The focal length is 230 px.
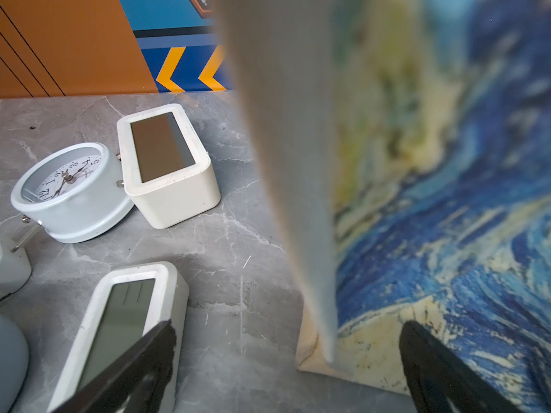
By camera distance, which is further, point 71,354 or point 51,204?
point 51,204

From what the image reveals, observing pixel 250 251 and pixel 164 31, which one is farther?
pixel 164 31

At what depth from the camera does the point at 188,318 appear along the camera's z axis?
177 mm

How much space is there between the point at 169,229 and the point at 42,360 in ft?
0.374

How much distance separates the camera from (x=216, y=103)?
381 millimetres

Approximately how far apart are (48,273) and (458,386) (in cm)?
29.1

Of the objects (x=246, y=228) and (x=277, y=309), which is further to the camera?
(x=246, y=228)

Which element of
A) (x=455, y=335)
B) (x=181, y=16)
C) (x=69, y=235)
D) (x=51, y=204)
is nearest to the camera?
(x=455, y=335)

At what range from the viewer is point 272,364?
0.152m

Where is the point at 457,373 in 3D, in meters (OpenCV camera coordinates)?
(0.052, 0.044, 0.063)

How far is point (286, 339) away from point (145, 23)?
1.605 feet

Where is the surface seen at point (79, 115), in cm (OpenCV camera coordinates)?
(-32.0, -14.0, 39.7)

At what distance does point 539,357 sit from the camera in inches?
4.94

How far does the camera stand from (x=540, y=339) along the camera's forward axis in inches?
5.07

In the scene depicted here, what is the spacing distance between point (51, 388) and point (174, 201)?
137mm

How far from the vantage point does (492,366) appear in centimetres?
12.9

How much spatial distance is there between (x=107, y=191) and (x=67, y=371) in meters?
0.134

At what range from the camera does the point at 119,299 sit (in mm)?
162

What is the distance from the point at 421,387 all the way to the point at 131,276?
0.178 metres

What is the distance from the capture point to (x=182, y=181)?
8.09 inches

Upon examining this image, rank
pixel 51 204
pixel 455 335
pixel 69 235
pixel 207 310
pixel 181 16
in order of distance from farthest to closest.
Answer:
pixel 181 16 > pixel 69 235 > pixel 51 204 > pixel 207 310 > pixel 455 335

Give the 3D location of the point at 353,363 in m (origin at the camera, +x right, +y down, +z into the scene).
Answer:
(0.050, 0.093, 0.146)

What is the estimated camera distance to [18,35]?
423 mm
